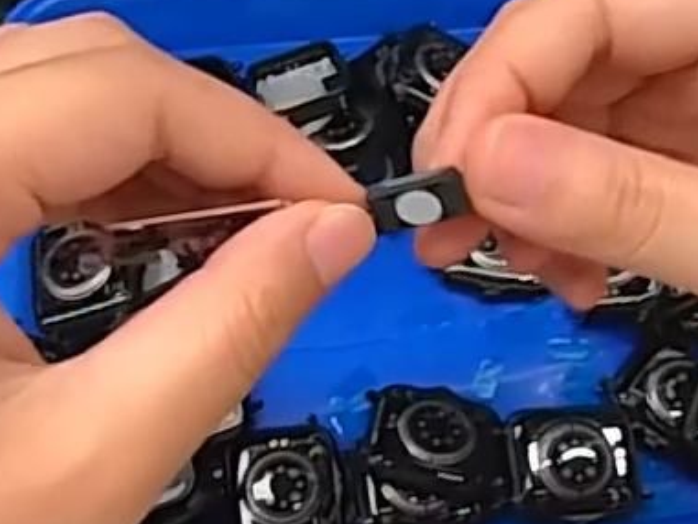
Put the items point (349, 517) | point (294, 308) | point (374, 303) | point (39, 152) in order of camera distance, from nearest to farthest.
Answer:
point (39, 152), point (294, 308), point (349, 517), point (374, 303)

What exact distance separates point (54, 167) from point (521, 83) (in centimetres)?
7.3

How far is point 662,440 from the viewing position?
1.099 ft

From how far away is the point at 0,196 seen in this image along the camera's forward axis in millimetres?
132

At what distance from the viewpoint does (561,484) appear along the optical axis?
1.058 feet

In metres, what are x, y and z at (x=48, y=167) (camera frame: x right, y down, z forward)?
(-0.038, -0.012, 0.136)

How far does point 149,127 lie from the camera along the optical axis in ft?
0.479

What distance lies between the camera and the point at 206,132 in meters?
0.151

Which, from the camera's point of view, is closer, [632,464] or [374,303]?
[632,464]

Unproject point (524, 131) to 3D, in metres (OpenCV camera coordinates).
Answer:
(0.027, -0.020, 0.163)

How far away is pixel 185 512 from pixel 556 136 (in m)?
0.194

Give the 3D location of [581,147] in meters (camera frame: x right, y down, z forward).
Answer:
(0.036, -0.018, 0.165)

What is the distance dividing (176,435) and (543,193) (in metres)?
0.066

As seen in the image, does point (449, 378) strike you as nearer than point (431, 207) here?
No

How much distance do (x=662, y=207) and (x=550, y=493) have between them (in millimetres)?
180

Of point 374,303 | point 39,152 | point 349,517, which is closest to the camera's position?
point 39,152

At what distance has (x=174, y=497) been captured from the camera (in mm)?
314

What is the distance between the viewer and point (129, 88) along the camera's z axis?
0.470 feet

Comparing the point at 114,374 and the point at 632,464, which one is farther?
the point at 632,464

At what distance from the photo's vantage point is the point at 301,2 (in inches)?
18.58

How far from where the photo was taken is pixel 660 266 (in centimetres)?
16.3

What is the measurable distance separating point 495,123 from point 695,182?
0.105ft
